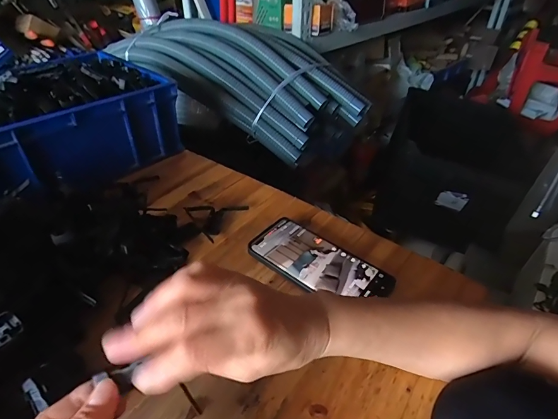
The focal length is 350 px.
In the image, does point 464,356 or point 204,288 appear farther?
point 464,356

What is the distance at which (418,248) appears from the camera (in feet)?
4.13

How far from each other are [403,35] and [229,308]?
1468mm

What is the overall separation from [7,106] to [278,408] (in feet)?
1.61

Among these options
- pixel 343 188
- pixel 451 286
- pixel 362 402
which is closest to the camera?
pixel 362 402

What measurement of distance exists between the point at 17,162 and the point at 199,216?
24.0cm

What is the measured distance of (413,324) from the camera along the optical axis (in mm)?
275

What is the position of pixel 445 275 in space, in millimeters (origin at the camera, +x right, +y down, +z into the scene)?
(198, 78, 417)

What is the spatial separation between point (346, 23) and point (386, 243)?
2.400 ft

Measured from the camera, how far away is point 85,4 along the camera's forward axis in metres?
1.73

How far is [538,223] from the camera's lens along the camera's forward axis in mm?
954

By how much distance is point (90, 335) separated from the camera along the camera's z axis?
1.136 ft

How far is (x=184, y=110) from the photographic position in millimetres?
867

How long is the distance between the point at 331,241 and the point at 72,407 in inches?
12.29

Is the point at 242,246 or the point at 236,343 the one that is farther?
the point at 242,246

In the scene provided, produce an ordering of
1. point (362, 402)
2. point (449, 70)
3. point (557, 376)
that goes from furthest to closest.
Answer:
point (449, 70)
point (362, 402)
point (557, 376)

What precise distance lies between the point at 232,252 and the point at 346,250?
14.1 cm

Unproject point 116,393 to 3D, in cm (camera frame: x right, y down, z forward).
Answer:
(-9.9, 11.2, 21.4)

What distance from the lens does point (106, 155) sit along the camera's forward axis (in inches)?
21.38

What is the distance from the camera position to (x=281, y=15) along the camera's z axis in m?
0.94

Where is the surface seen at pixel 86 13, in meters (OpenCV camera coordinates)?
(-0.963, -0.982, 1.762)

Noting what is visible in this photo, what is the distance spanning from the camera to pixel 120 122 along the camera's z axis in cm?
53.7

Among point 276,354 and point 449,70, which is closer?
point 276,354
